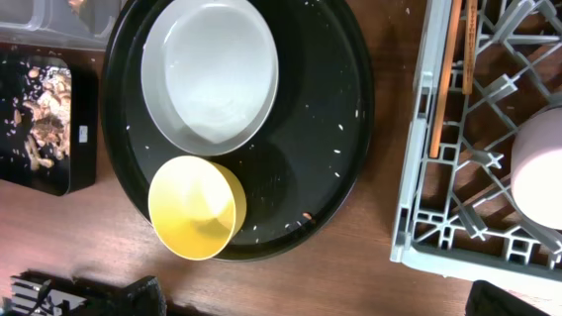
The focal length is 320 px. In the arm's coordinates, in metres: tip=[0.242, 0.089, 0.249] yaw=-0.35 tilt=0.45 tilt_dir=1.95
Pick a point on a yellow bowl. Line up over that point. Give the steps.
Yellow bowl: pixel (196, 199)
Going straight down, the gripper lands at: (389, 187)
Offset right in the picture ≈ -0.243 m
Offset up in the picture ≈ -0.026 m
Picture right, in the arm's axes = (cos(yaw), sin(yaw)) = (cos(-0.35), sin(-0.35)) = (0.939, -0.343)
Picture up, in the arm's axes = (-sin(yaw), cos(yaw)) = (0.343, 0.939)
Move = offset right * picture right + offset up * picture up = -0.243 * (0.939, -0.343) + (-0.026) * (0.343, 0.939) = (-0.237, 0.059) m
Goal = tip + move = (0.242, 0.089) + (-0.237, 0.059) = (0.005, 0.148) m
Distance to move = sqrt((-0.237)^2 + 0.059^2) = 0.244 m
Lined up to begin with (within 0.02 m)? 0.244 >= 0.02, so no
